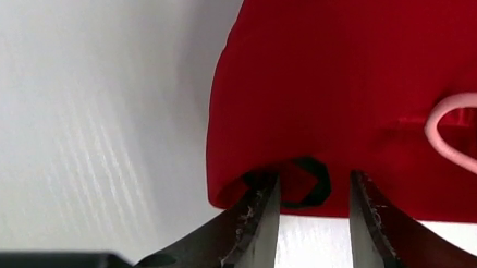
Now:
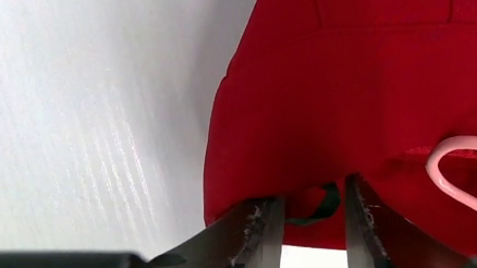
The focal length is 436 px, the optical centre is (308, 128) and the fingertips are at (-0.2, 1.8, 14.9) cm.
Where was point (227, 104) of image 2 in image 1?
[228, 74]
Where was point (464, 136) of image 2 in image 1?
[463, 94]
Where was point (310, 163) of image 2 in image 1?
[312, 126]
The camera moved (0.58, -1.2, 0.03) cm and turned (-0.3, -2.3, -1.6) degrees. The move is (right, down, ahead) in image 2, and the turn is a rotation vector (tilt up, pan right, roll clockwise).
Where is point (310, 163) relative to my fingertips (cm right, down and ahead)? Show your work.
Match in image 1: (312, 126)
Lens distortion: small
Corrected for the turn = (312, 126) rotated by (0.3, 2.3, 1.6) degrees = (330, 124)
Shift in y = 124 - 163 = -39 px
Pixels from centre = 124 - 128 = -4 px
Depth = (focal length * move down - pixels from centre * move ahead) / shift = (436 * (-1.2) - (-4) * 0.03) / (-39) = (-523.2 - (-0.12)) / (-39) = -523.08 / (-39) = 13.4 cm
Right of the camera = (x - centre x) * depth / focal length = (310 - 308) * 13.4 / 436 = 0.1 cm
Down from the camera = (y - centre y) * depth / focal length = (163 - 128) * 13.4 / 436 = 1.1 cm
Offset = (right, down, depth) - fingertips = (0.1, 1.1, 13.4) - (-0.2, 1.8, 14.9) = (0.3, -0.7, -1.5) cm
Would closing now pinch that exact spot? maybe
